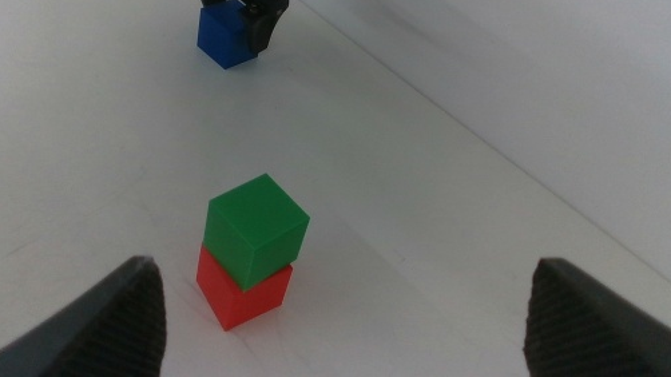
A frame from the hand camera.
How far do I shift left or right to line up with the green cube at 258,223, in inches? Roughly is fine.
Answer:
2 inches to the left, more or less.
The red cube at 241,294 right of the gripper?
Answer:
No
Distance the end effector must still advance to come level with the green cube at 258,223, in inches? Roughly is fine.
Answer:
10 inches forward.
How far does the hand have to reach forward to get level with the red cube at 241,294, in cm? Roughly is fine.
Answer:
About 27 centimetres.
